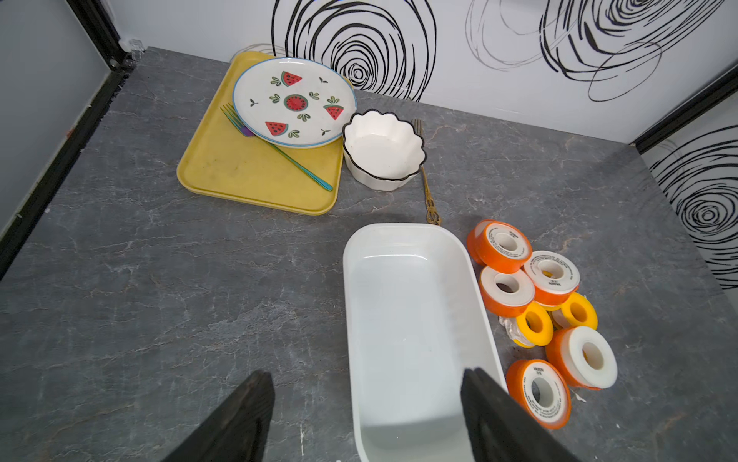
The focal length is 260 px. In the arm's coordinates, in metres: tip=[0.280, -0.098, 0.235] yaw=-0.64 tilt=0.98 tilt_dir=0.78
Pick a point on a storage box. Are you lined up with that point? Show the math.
Storage box: at (403, 320)
Going straight down, the gripper lands at: (321, 381)
Error right in the image ≈ 0.103 m
Error up in the image ≈ 0.066 m
Image right, in the arm's axes = (cos(yaw), sin(yaw)) = (cos(-0.64), sin(-0.64)) = (0.802, -0.597)
Image up, in the arm's axes = (-sin(yaw), cos(yaw)) = (0.597, 0.802)
Move = error right × image right + error up × image up = 0.103 × (0.802, -0.597) + 0.066 × (0.597, 0.802) = (0.122, -0.009) m
Target = tip + move = (0.280, -0.098) + (0.122, -0.009) = (0.402, -0.107) m
Distance to move = √(0.122² + (-0.009)²) = 0.122 m
Lined up (within 0.02 m)? 0.122 ≥ 0.02, so no
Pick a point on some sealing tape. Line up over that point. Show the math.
Sealing tape: at (519, 255)
Going straight down, the gripper lands at: (321, 381)
Error right in the image ≈ 0.256 m
Error up in the image ≈ 0.145 m
Image right, in the arm's axes = (cos(yaw), sin(yaw)) = (cos(-0.64), sin(-0.64)) = (0.802, -0.597)
Image up, in the arm's axes = (-sin(yaw), cos(yaw)) = (0.597, 0.802)
Move = error right × image right + error up × image up = 0.256 × (0.802, -0.597) + 0.145 × (0.597, 0.802) = (0.292, -0.037) m
Target = tip + move = (0.280, -0.098) + (0.292, -0.037) = (0.572, -0.135) m
Distance to move = √(0.292² + (-0.037)²) = 0.294 m
Lined up before the move (within 0.02 m)? 0.294 ≥ 0.02, so no
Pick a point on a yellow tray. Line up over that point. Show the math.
Yellow tray: at (223, 168)
Going straight down, the gripper lands at: (321, 381)
Error right in the image ≈ -0.166 m
Error up in the image ≈ 0.259 m
Image right, in the arm's axes = (cos(yaw), sin(yaw)) = (cos(-0.64), sin(-0.64)) = (0.802, -0.597)
Image up, in the arm's axes = (-sin(yaw), cos(yaw)) = (0.597, 0.802)
Move = error right × image right + error up × image up = -0.166 × (0.802, -0.597) + 0.259 × (0.597, 0.802) = (0.021, 0.307) m
Target = tip + move = (0.280, -0.098) + (0.021, 0.307) = (0.301, 0.209) m
Distance to move = √(0.021² + 0.307²) = 0.308 m
Lined up before the move (within 0.02 m)? 0.308 ≥ 0.02, so no
